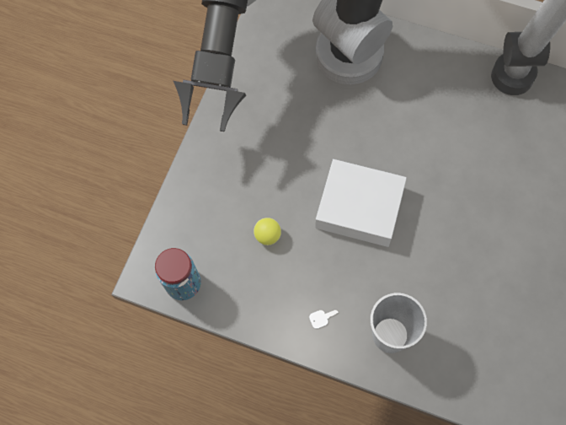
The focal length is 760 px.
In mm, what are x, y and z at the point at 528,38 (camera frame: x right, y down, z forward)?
(401, -284, 1243)

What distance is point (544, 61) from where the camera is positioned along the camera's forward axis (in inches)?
51.42

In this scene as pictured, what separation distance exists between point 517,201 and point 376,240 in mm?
263

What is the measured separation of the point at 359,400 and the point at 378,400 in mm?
53

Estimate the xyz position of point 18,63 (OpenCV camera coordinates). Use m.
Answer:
(-0.868, -0.487, 2.492)

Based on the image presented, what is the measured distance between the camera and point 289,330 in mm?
1259

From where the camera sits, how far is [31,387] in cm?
212.6

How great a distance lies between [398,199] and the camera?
128.5 centimetres

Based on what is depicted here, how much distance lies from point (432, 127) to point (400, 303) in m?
0.36

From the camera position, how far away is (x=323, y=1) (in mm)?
1309

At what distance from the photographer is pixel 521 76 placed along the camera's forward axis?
136.4cm

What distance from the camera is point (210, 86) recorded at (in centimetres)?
123.2

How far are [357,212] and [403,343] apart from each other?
22.9cm

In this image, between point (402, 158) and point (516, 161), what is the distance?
20.3 centimetres

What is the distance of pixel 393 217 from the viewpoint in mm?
1273

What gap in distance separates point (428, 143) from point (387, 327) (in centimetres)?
34.7

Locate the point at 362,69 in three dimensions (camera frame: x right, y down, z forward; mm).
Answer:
(145, -260, 1387)

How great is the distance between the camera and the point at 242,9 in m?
1.23
